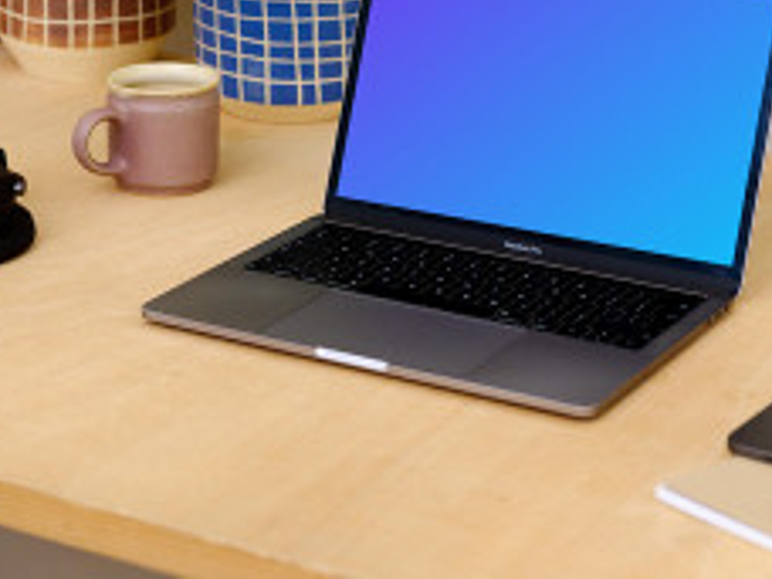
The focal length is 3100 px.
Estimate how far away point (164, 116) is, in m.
1.934
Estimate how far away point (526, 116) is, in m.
1.871
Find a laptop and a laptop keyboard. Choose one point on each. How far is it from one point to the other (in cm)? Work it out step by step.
Laptop: pixel (526, 170), depth ≈ 186.5 cm
Laptop keyboard: pixel (482, 286), depth ≈ 180.8 cm
Offset in the image plane ≈ 7.0 cm
Depth offset = 186.5 − 180.8 = 5.7 cm
Distance = √(offset in the image plane² + depth offset²) = √(7.0² + 5.7²) = 9.0 cm
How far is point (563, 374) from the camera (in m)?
1.687
